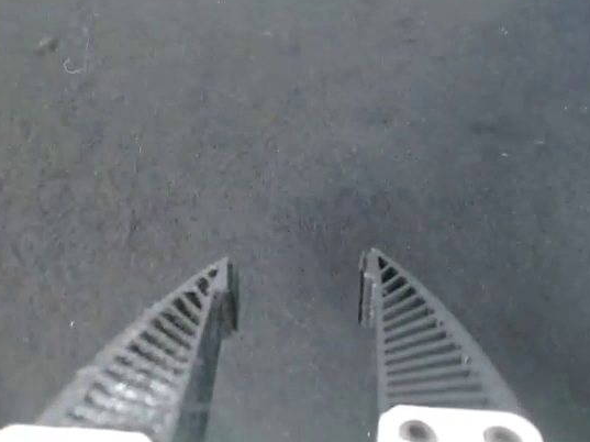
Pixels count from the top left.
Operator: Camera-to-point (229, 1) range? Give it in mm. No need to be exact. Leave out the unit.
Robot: 235
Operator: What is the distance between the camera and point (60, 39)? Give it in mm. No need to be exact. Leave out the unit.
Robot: 236
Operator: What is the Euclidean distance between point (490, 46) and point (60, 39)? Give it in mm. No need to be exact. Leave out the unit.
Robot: 197
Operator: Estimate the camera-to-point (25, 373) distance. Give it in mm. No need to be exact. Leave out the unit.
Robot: 187
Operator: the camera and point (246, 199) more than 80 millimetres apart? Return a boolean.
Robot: true
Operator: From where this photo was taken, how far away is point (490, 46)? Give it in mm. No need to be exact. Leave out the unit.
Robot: 214
